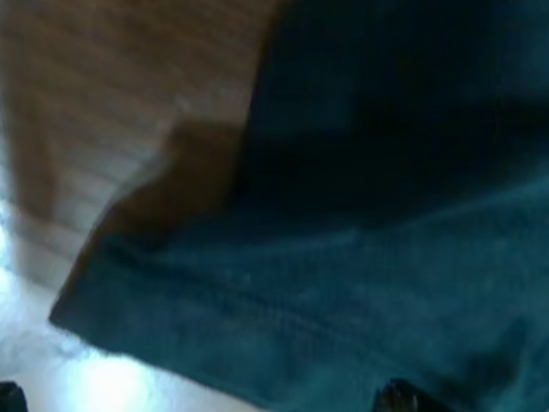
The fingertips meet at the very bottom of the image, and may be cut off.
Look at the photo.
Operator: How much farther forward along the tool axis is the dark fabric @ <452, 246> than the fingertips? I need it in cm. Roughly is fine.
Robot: 4
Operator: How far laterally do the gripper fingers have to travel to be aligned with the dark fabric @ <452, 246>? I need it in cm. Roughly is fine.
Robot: right by 6
